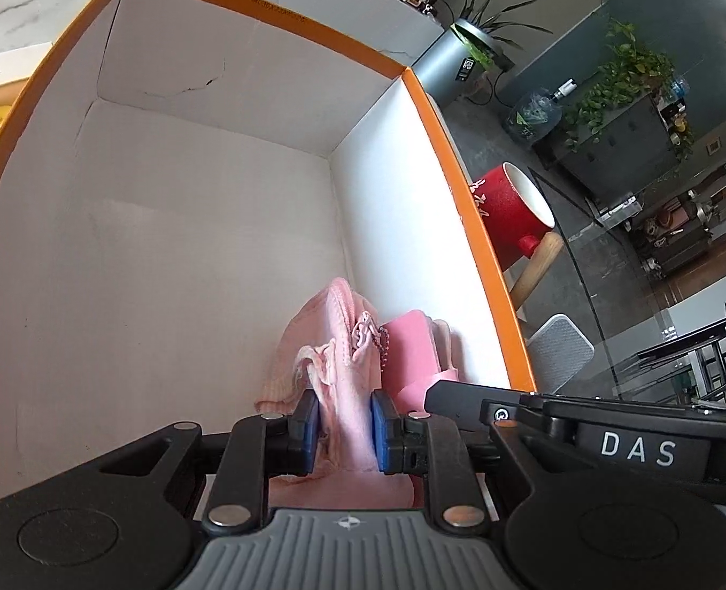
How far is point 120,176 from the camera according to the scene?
20.5 centimetres

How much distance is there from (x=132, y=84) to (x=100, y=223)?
0.114 meters

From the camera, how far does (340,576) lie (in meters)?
0.046

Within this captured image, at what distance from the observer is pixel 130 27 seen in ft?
0.584

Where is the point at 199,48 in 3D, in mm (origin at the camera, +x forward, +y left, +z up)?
(214, 107, 165)

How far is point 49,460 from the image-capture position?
0.407 ft

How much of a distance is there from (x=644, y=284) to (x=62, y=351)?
4.431m

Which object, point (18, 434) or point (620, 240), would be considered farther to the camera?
point (620, 240)

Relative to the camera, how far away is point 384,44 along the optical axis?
154.7 centimetres

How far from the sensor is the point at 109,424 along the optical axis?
15.0 cm

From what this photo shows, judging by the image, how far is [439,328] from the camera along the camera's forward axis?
187mm

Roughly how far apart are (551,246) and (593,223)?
2982 mm

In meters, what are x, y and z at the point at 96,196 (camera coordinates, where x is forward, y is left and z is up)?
(0.190, 0.154, 0.058)

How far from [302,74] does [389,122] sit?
2.93 inches

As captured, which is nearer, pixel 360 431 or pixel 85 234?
pixel 360 431

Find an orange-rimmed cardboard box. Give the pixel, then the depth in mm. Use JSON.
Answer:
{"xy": [262, 6], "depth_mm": 199}

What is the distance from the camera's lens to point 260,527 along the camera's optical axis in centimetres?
5.7

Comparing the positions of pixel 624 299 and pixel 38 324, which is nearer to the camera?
pixel 38 324

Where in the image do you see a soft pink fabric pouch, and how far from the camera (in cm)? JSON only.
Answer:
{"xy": [331, 353], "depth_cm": 14.7}
